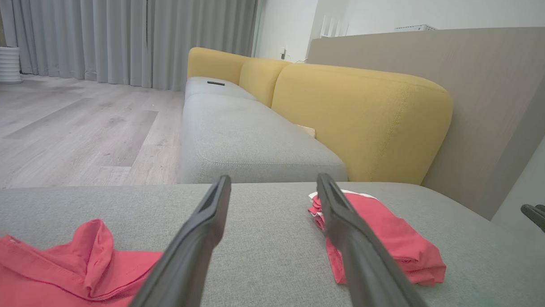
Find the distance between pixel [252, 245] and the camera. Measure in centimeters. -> That's 28.5 centimeters.
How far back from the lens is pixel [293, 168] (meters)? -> About 0.709 meters.
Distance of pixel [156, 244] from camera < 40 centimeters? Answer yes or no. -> Yes.
